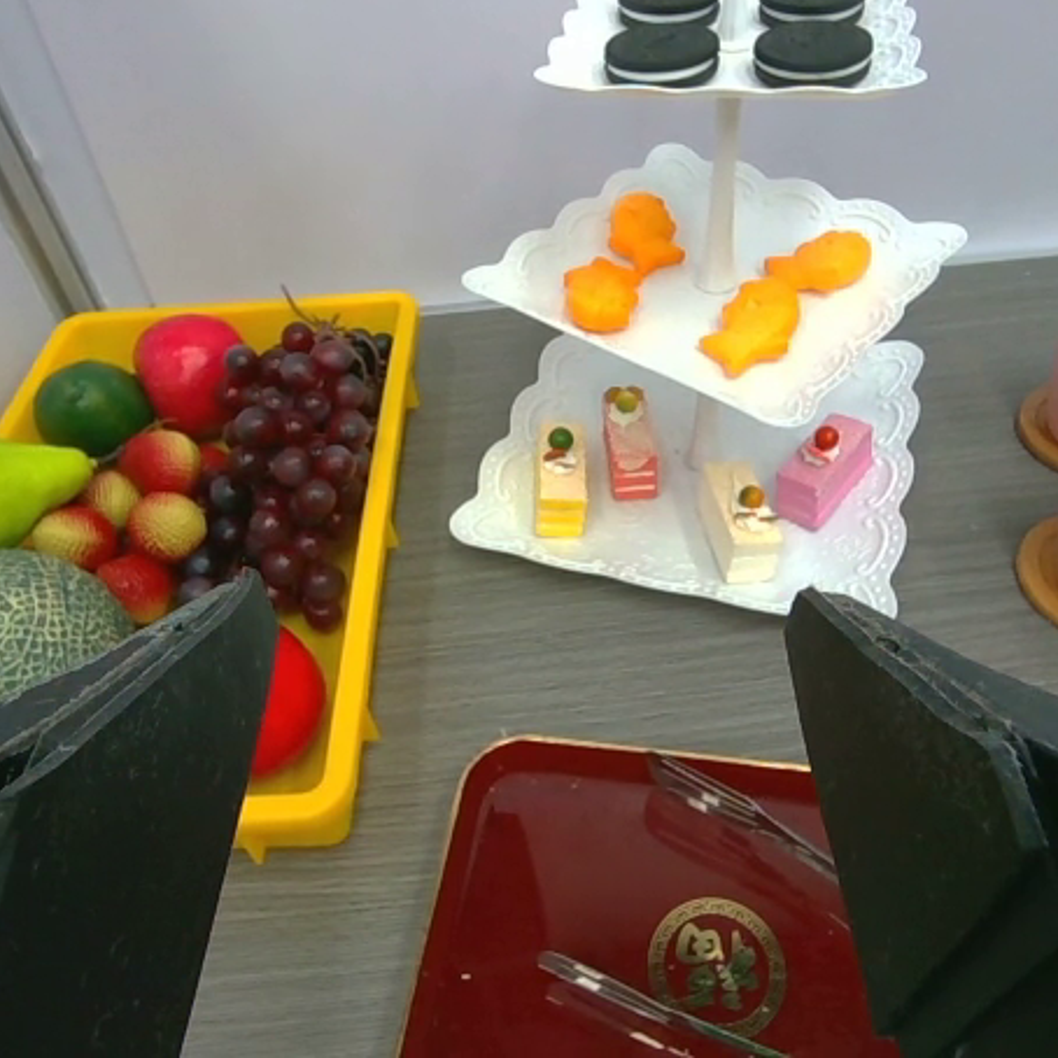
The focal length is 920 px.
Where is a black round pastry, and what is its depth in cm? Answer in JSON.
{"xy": [651, 54], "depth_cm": 36.1}
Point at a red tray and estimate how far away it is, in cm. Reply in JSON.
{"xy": [579, 861], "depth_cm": 40.5}
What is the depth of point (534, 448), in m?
0.570
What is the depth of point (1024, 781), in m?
0.080
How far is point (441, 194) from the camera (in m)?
0.672
